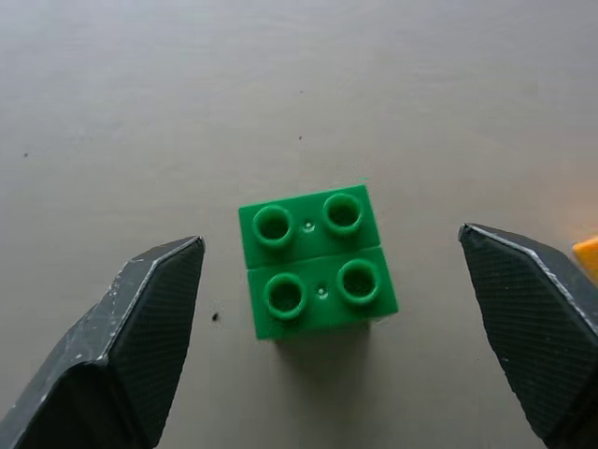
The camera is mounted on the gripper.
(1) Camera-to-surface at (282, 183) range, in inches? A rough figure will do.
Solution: around 5 inches
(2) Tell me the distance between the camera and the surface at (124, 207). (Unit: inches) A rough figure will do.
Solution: around 5 inches
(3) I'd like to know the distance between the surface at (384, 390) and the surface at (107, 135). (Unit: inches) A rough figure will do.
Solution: around 6 inches
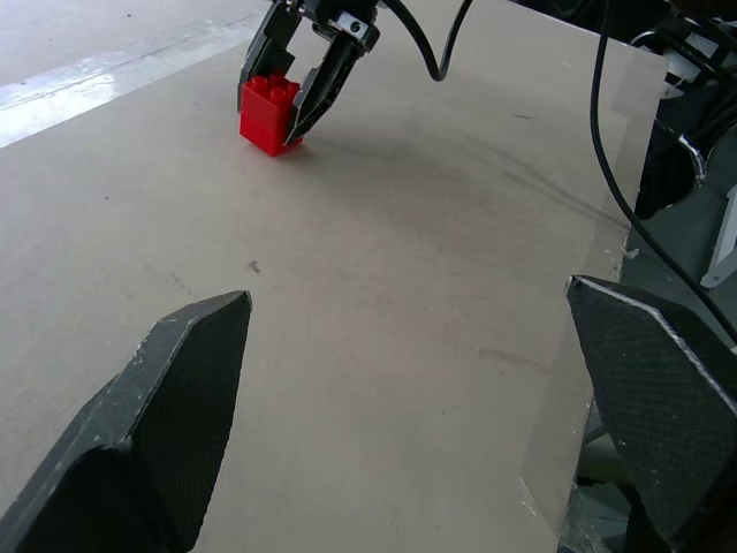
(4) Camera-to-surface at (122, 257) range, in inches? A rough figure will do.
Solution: around 9 inches
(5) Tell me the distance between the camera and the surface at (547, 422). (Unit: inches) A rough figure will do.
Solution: around 8 inches
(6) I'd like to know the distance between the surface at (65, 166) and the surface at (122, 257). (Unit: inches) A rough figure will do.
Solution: around 4 inches
